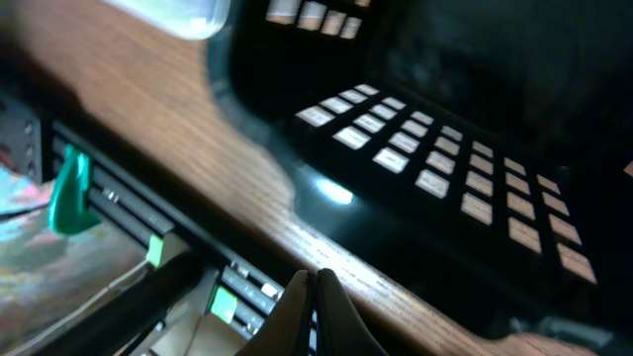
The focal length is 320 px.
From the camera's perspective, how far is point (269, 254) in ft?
0.674

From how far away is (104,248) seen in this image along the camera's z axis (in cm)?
139.7

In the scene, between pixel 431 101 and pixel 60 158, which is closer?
pixel 431 101

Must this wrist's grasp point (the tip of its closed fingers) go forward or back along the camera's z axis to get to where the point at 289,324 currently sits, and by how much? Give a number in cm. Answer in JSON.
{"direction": "back", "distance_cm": 2.9}

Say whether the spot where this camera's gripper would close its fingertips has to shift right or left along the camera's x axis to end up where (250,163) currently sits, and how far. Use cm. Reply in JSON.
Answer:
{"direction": "left", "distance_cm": 3.7}

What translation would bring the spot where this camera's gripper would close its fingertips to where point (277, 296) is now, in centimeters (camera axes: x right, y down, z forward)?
(-2.2, 3.8, 9.9)

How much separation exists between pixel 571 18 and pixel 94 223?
321mm

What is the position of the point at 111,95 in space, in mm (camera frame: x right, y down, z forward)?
(-144, -58, 226)

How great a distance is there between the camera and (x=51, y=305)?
4.220 ft

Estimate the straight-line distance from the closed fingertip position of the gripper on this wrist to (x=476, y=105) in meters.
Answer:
0.102

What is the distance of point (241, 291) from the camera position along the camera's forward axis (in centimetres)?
20.4

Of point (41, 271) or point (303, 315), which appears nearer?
point (303, 315)

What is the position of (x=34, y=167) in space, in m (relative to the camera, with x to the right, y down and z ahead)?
(-0.216, -0.007, 0.245)

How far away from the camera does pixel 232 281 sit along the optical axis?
205 millimetres

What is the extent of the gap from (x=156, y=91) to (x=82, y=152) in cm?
7.4

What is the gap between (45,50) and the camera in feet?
0.800

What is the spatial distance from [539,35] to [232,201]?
177 mm

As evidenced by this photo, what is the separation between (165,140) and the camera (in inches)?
8.55

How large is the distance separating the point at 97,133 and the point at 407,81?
0.226 m

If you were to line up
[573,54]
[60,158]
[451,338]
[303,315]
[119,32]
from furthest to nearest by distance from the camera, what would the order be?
[60,158]
[119,32]
[451,338]
[573,54]
[303,315]

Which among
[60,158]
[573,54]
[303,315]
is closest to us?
[303,315]

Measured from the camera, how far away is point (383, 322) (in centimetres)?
18.7

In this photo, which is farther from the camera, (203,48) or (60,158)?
(60,158)

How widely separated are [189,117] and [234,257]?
9.2 centimetres

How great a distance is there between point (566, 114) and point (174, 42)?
0.198 m

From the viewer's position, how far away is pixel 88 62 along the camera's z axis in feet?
0.743

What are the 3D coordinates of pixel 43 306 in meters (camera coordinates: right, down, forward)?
(-1.072, 0.513, 1.260)
